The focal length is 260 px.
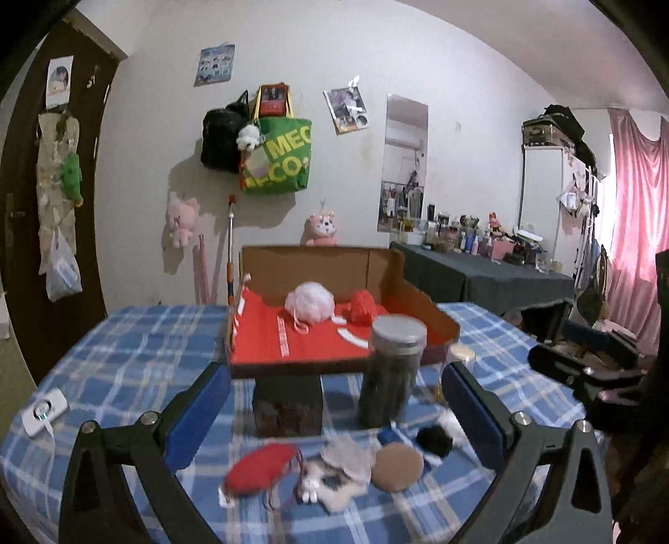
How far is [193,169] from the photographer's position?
1.09 metres

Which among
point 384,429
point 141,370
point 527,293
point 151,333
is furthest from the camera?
point 527,293

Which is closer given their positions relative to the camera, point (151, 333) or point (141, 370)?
point (141, 370)

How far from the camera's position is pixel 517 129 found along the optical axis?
4.665 feet

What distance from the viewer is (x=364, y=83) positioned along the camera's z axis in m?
1.13

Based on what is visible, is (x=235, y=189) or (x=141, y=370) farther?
(x=235, y=189)

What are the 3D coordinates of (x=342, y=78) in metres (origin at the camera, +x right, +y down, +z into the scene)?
(0.041, -1.202, 1.091)

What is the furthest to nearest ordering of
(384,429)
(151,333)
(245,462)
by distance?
(151,333)
(384,429)
(245,462)

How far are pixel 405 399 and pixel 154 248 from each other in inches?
57.64

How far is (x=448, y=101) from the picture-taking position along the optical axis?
4.120 ft

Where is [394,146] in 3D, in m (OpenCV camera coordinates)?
(0.345, -0.840, 1.306)

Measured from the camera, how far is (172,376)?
30.0 centimetres

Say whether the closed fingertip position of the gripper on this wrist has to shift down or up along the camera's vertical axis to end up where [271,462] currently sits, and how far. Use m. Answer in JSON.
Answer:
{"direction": "down", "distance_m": 0.116}

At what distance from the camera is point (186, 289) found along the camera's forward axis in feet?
4.25

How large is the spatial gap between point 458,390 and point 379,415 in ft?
0.63

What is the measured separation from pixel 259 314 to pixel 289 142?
88.2 centimetres

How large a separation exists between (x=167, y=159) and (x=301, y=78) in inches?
33.37

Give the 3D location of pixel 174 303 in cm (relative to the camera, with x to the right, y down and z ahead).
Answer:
(-94.4, 7.5, 130.0)

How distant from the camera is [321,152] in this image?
1.23 m

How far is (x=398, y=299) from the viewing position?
0.58 m

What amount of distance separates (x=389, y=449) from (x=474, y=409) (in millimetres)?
191

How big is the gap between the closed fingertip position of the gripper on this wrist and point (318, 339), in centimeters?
32.0

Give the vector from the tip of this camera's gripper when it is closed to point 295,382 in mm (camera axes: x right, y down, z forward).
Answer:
(-39, 58, 116)

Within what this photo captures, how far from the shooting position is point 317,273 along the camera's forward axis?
0.56 m

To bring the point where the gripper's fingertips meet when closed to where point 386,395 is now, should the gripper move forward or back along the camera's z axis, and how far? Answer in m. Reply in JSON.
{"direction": "forward", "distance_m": 0.115}

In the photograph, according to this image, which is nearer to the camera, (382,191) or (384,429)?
(384,429)

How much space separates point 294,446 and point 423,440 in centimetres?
13.4
